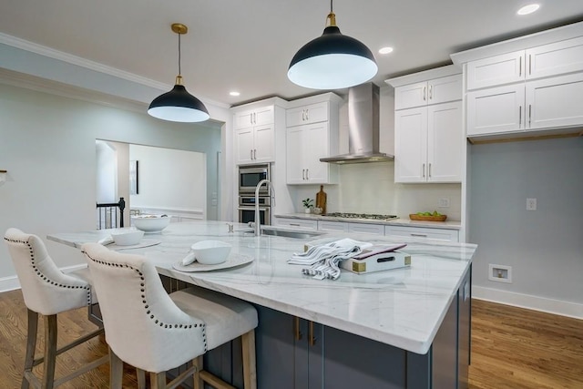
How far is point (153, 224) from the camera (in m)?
2.38
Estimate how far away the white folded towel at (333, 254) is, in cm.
131.7
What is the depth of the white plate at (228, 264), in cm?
132.6
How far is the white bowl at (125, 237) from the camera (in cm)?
186.5
